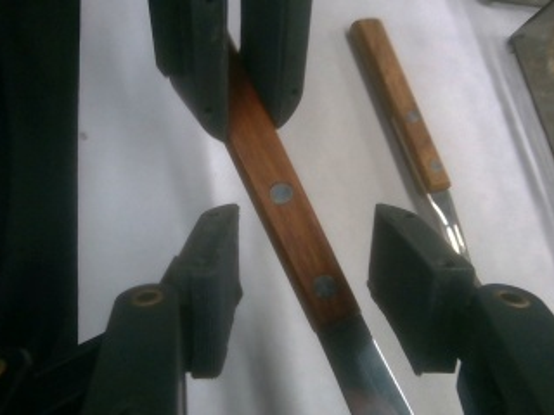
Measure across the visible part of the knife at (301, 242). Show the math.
Physical size ≈ 1.3 cm
Opposite edges: (277, 254), (322, 232)
Apparent size = √((322 - 277)² + (254 - 232)²) = 50 px
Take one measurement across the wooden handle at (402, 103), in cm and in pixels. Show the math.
Physical size ≈ 1.5 cm
Opposite edges: (387, 111), (415, 98)
Apparent size = √((415 - 387)² + (111 - 98)²) = 31 px
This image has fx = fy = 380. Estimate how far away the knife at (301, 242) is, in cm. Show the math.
Depth = focal length × physical size / apparent size = 380 × 1.3 / 50 = 9.9 cm
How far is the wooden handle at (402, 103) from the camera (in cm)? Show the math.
Depth = focal length × physical size / apparent size = 380 × 1.5 / 31 = 18.4 cm
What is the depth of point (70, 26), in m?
0.157
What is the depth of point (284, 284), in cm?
14.8
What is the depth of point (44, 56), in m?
0.153
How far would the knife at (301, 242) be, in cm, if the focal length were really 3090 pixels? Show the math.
Depth = focal length × physical size / apparent size = 3090 × 1.3 / 50 = 80.3 cm
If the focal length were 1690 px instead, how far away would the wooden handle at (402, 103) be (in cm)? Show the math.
Depth = focal length × physical size / apparent size = 1690 × 1.5 / 31 = 81.8 cm
